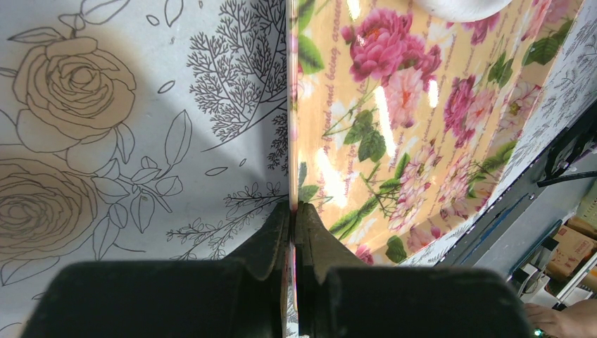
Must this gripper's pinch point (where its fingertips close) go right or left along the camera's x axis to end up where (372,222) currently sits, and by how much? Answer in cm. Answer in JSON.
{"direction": "right", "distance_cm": 5.0}

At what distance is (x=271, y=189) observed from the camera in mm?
140

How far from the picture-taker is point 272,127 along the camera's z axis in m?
0.124

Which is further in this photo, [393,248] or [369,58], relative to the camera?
[393,248]

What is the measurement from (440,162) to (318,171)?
0.114 m

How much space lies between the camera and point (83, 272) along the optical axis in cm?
3.3

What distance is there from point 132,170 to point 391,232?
0.182 metres

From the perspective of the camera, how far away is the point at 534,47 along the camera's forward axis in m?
0.212

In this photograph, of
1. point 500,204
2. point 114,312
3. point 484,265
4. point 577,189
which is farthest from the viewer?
point 577,189

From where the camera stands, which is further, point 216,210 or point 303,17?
point 216,210

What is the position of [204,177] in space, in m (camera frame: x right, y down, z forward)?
(-0.037, 0.002, 0.118)

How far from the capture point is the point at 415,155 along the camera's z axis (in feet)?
0.623

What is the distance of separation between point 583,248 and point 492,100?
3.492 m

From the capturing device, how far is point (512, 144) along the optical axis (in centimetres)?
25.4

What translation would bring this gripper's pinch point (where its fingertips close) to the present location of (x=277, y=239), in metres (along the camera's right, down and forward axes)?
(-0.005, 0.002, -0.055)

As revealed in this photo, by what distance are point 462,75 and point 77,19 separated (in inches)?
7.23

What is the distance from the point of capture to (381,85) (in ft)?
0.461

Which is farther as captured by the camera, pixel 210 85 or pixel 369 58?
pixel 369 58

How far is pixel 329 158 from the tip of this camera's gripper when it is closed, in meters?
0.030

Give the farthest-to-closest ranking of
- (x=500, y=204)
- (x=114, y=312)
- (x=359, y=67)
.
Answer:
(x=500, y=204) → (x=359, y=67) → (x=114, y=312)

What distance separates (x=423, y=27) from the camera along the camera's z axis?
137mm

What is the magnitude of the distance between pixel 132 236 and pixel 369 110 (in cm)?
11.4

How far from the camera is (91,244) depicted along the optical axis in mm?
105

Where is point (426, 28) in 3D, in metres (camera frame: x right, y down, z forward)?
(0.058, -0.066, 0.138)

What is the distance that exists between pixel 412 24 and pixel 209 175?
108 millimetres

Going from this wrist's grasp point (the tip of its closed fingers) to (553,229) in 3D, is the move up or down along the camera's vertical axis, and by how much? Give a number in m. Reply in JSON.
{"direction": "down", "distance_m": 0.117}

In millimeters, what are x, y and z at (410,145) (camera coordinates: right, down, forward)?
(66, -16, 181)
